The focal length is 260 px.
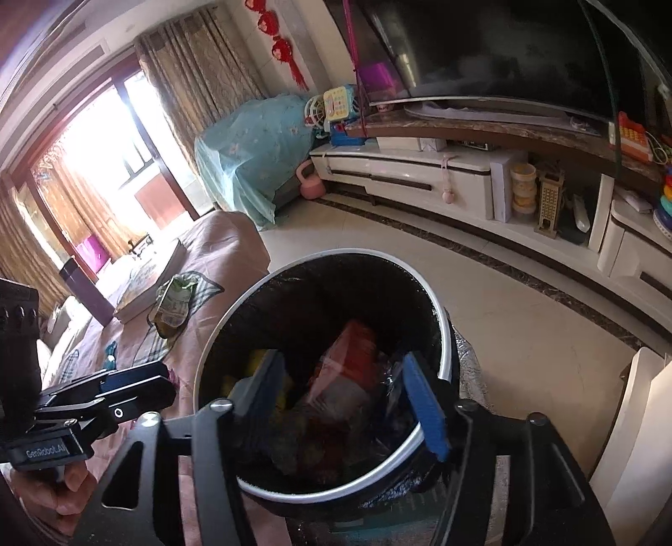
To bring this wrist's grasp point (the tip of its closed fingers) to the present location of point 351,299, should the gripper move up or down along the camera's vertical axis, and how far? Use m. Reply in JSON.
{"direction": "up", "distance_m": 0.026}

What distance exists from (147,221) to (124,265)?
74.03 inches

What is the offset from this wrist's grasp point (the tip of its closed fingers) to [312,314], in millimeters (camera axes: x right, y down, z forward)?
(-31, -10, 136)

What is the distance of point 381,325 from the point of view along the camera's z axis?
0.237m

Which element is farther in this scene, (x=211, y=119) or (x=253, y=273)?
(x=211, y=119)

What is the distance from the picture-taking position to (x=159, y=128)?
64.11 inches

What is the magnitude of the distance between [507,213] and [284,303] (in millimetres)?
815

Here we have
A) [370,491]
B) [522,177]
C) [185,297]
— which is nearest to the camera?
[370,491]

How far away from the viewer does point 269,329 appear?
253 mm

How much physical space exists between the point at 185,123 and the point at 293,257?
1.807m

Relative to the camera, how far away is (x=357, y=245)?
113.8 cm

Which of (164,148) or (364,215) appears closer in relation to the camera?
(364,215)

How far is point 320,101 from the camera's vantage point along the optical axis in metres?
1.250

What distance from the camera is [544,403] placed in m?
0.425

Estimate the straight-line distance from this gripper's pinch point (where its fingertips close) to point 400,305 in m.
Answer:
0.094

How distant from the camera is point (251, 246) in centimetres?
51.3

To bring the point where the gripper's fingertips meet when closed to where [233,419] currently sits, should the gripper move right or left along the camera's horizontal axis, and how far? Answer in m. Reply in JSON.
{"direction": "left", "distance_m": 0.036}

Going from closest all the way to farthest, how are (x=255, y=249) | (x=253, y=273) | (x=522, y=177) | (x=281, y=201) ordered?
(x=253, y=273) < (x=255, y=249) < (x=522, y=177) < (x=281, y=201)

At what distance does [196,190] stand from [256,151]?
3.890 ft

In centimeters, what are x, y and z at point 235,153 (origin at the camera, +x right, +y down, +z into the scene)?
(-69.9, -89.5, 143.8)

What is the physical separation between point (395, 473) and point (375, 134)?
3.731 ft

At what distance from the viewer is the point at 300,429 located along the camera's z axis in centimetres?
17.8

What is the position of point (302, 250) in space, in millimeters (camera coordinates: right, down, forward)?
(-194, -191, 1268)

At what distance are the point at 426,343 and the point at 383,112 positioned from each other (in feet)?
4.118

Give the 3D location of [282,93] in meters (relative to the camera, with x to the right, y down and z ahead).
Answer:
(-0.508, -1.701, 1.735)

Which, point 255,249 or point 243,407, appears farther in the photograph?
point 255,249

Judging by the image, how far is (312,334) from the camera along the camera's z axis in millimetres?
272
